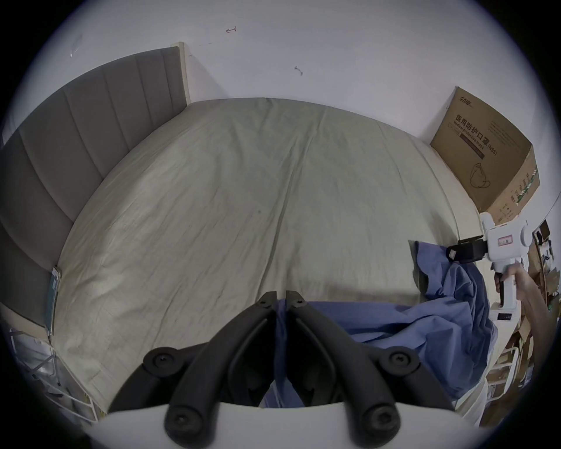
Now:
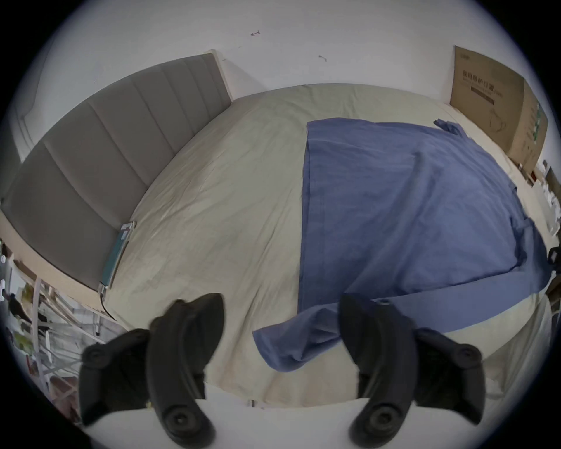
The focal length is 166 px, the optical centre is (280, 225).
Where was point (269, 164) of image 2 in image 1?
[158, 252]
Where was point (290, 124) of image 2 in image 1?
[210, 172]
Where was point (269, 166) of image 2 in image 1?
[157, 257]
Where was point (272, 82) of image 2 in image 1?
[235, 89]
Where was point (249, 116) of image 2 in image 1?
[182, 141]
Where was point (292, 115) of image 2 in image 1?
[221, 153]
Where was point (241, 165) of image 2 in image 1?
[135, 242]
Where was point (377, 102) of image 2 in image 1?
[341, 142]
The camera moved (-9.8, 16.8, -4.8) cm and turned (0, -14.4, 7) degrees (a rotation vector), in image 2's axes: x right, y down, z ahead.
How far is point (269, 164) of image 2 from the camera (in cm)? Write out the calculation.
Same point in image 1: (158, 252)
Lens distortion: too large to triangulate
Depth ≈ 28.7 cm
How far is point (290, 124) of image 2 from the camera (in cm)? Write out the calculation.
Same point in image 1: (210, 172)
Lens distortion: too large to triangulate
Depth ≈ 37.8 cm
